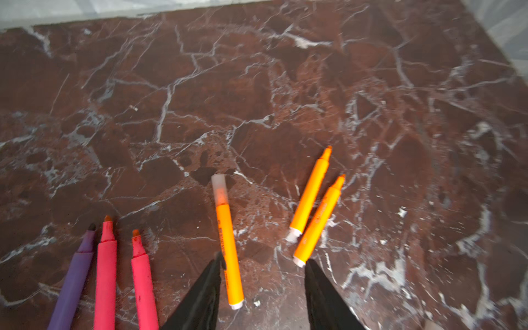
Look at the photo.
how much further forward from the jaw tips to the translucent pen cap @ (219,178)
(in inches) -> 5.2 in
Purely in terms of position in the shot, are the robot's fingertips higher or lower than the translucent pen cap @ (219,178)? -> Lower
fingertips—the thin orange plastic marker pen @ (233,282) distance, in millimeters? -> 119 mm
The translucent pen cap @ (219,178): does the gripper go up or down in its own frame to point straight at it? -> Down
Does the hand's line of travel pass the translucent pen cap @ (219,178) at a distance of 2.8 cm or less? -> No
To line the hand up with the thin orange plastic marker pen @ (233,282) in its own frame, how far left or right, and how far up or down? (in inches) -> Left 1.1 in, down 3.9 in
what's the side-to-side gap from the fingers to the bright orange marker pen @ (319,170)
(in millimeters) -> Right 77 mm
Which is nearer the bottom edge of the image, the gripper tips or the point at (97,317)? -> The point at (97,317)
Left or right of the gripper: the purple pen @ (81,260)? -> Left
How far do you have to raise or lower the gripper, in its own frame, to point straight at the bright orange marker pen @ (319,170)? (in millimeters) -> Down 27 mm
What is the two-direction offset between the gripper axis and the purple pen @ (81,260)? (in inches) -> Left 6.9 in, down 2.8 in
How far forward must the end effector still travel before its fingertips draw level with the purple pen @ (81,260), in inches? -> 2.5 in
